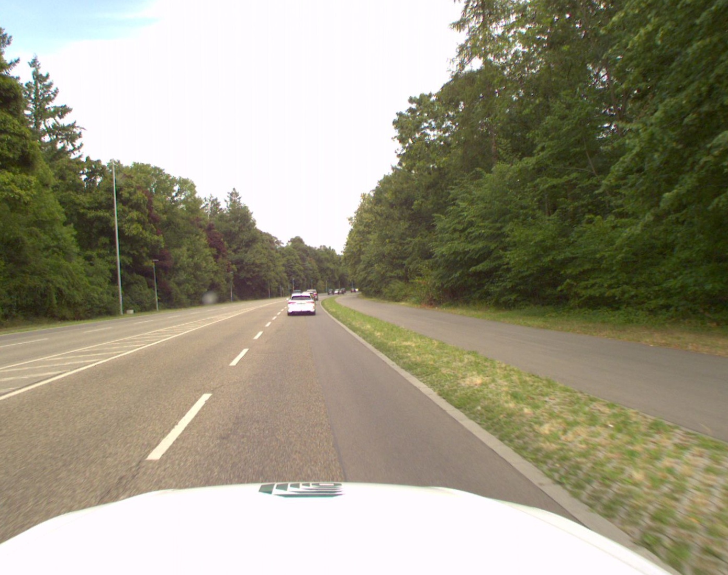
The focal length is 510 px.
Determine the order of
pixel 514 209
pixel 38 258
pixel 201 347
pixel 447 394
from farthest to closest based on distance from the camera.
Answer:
pixel 38 258 → pixel 514 209 → pixel 201 347 → pixel 447 394

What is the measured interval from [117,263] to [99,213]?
4938 mm

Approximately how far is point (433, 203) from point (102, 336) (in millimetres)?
30674

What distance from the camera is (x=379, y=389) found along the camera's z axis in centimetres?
788

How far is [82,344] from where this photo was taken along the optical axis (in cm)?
1523

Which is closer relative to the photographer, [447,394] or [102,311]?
[447,394]

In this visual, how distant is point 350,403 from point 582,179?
2004cm

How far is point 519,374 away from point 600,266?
458 inches

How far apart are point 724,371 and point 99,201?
46.7 meters

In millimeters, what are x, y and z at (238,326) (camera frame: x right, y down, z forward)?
(-5681, 1722, 21946)

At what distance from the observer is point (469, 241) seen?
28.2 m

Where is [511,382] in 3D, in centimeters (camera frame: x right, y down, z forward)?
(218, 144, 820)

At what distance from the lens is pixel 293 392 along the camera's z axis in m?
7.52

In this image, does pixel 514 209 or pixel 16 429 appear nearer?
pixel 16 429

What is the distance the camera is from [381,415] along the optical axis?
20.6 feet

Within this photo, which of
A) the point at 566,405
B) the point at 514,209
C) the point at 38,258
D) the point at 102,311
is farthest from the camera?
the point at 102,311

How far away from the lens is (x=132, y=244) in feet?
152

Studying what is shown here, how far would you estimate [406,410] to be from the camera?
6.55 meters

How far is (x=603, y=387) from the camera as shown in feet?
25.1

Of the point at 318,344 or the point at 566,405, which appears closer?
the point at 566,405

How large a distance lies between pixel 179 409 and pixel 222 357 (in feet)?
17.0

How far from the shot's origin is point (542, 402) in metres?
6.71

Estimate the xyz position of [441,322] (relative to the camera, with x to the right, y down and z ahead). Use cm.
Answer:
(288, 138, 2066)
